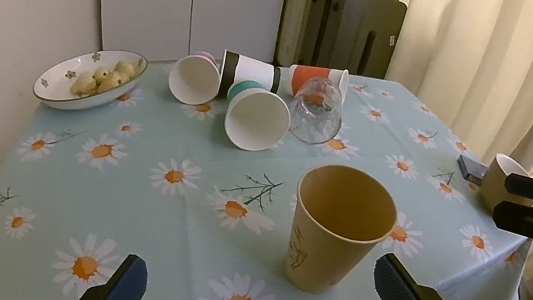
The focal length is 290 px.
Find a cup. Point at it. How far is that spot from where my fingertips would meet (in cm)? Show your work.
Where the fingertips would meet: pixel (261, 252), depth: about 13.1 cm
Cup: pixel (257, 118), depth: about 32.1 cm
Forward = object depth - fingertip depth = 32.1 - 13.1 = 19.0 cm
Right of the fingertips: about -0.6 cm
Down from the fingertips: about -10.3 cm
Straight-line distance = sqrt(forward^2 + right^2 + down^2) = sqrt(19.0^2 + (-0.6)^2 + (-10.3)^2) = 21.6 cm
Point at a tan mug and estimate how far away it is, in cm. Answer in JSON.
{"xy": [502, 166], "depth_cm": 31.8}
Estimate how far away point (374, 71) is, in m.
1.200
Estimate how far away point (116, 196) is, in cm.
25.4
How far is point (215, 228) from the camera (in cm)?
24.9
